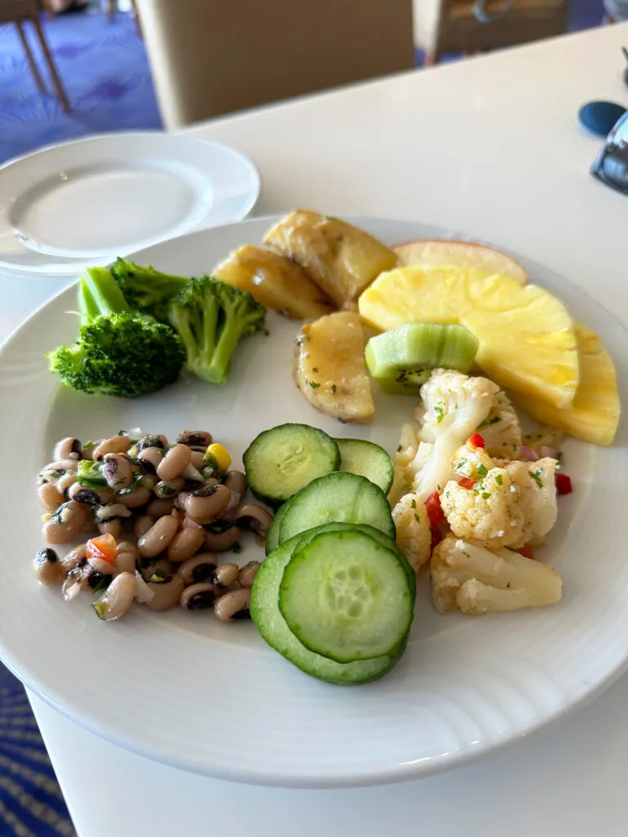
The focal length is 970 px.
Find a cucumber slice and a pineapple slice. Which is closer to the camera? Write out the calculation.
Cucumber slice: at (288, 638), depth ~ 29.4 cm
Pineapple slice: at (494, 321), depth ~ 38.0 cm
Compare the depths: 29.4 < 38.0
Closer to the camera: cucumber slice
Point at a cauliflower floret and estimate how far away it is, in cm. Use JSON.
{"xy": [488, 579], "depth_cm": 31.2}
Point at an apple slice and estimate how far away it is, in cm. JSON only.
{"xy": [459, 257], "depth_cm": 41.8}
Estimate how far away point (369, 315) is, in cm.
40.2
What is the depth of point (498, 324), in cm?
38.0
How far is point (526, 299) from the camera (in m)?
0.384
